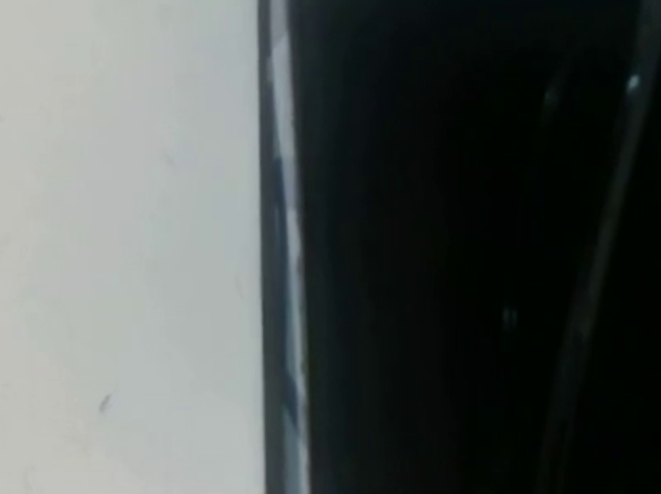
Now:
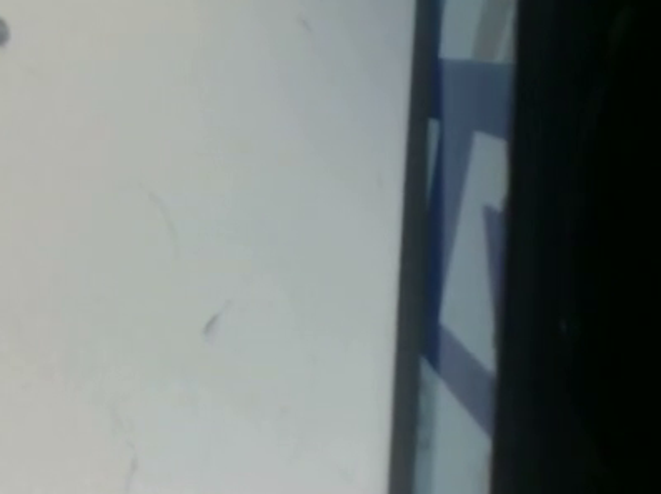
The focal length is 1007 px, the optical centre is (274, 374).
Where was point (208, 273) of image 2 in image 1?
[101, 360]
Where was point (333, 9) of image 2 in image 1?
[193, 149]
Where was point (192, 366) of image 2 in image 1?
[90, 439]
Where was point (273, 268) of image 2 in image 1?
[155, 355]
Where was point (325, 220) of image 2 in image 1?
[196, 315]
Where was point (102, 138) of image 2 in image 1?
[10, 253]
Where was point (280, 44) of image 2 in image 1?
[152, 176]
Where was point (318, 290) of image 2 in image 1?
[194, 372]
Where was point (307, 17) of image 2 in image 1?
[172, 155]
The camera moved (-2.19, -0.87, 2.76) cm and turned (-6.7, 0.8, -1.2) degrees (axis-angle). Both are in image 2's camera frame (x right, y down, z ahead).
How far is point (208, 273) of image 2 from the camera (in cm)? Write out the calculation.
Match in image 1: (101, 360)
Lens distortion: small
Without the rotation = (101, 360) rotated by (6.7, -0.8, 1.2) degrees = (86, 237)
Parallax in x = 86 - 208 = -122 px
Pixels from centre = 86 - 274 = -188 px
Depth = (focal length * move right - pixels from centre * move ahead) / parallax = (1007 * (-2.19) - (-188) * 2.76) / (-122) = (-2205.33 - (-518.88)) / (-122) = -1686.45 / (-122) = 13.8 cm
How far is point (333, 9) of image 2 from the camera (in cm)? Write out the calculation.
Match in image 1: (193, 149)
Lens distortion: small
Without the rotation = (193, 149) rotated by (6.7, -0.8, 1.2) degrees = (182, 19)
Parallax in x = 182 - 333 = -151 px
Pixels from centre = 182 - 274 = -92 px
Depth = (focal length * move right - pixels from centre * move ahead) / parallax = (1007 * (-2.19) - (-92) * 2.76) / (-151) = (-2205.33 - (-253.92)) / (-151) = -1951.41 / (-151) = 12.9 cm
